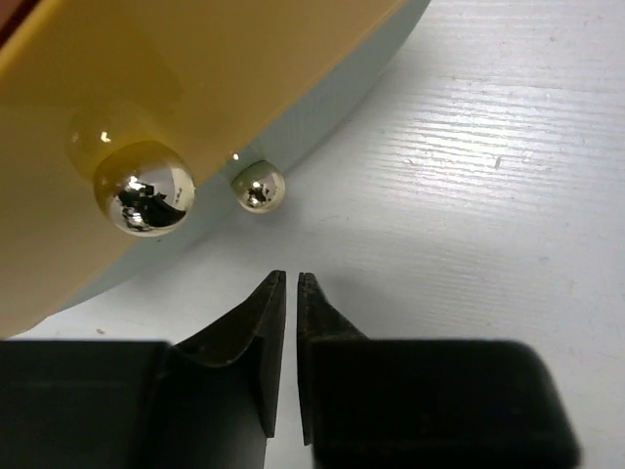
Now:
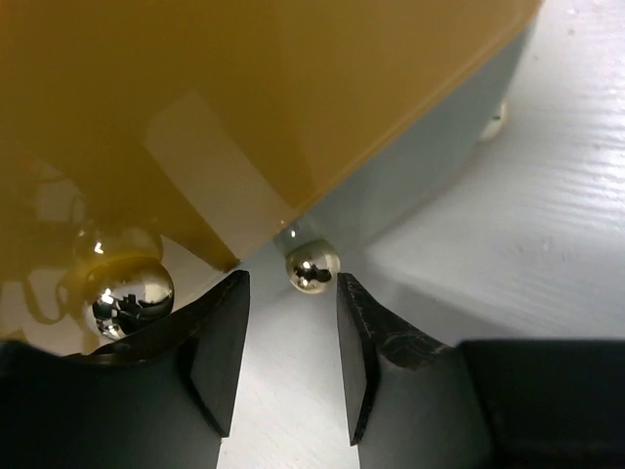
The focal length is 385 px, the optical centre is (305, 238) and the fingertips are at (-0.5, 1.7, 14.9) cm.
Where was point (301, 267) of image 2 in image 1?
[252, 186]
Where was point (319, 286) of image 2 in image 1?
[265, 205]
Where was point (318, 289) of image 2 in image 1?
[264, 208]
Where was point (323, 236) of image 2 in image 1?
[264, 157]
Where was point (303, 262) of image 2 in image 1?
[253, 182]
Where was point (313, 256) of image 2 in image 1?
[262, 175]
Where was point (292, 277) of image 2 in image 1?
[242, 196]
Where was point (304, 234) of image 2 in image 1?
[247, 155]
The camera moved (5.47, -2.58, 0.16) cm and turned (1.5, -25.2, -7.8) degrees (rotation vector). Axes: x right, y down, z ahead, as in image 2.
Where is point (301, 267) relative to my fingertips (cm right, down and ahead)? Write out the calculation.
Same point in image 1: (252, 186)
Lens distortion: small
With the camera's turn undone = (252, 186) rotated by (-1.5, 25.2, 7.8) degrees = (432, 199)
Shift in x = 432 - 301 = 131 px
Pixels from centre = 432 - 305 = 127 px
Depth = (focal length * move right - pixels from centre * move ahead) / shift = (385 * 5.47 - 127 * 0.16) / 131 = (2105.95 - 20.32) / 131 = 2085.63 / 131 = 15.9 cm
Right of the camera = (x - centre x) * depth / focal length = (301 - 305) * 15.9 / 385 = -0.2 cm
Down from the camera = (y - centre y) * depth / focal length = (267 - 238) * 15.9 / 385 = 1.2 cm
From the fingertips = (right, down, depth) - fingertips = (-0.2, 1.2, 15.9) - (-0.5, 1.7, 14.9) = (0.3, -0.5, 1.0) cm
If I closed now, would that point be between the fingertips? maybe
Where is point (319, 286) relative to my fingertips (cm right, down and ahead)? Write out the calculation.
Same point in image 1: (265, 205)
Lens distortion: small
With the camera's turn undone = (265, 205) rotated by (-1.5, 25.2, 7.8) degrees = (444, 220)
Shift in x = 444 - 319 = 125 px
Pixels from centre = 444 - 305 = 139 px
Depth = (focal length * move right - pixels from centre * move ahead) / shift = (385 * 5.47 - 139 * 0.16) / 125 = (2105.95 - 22.24) / 125 = 2083.71 / 125 = 16.7 cm
Right of the camera = (x - centre x) * depth / focal length = (319 - 305) * 16.7 / 385 = 0.6 cm
Down from the camera = (y - centre y) * depth / focal length = (286 - 238) * 16.7 / 385 = 2.1 cm
From the fingertips = (right, down, depth) - fingertips = (0.6, 2.1, 16.7) - (-0.5, 1.7, 14.9) = (1.1, 0.4, 1.8) cm
If I closed now, would that point be between the fingertips? maybe
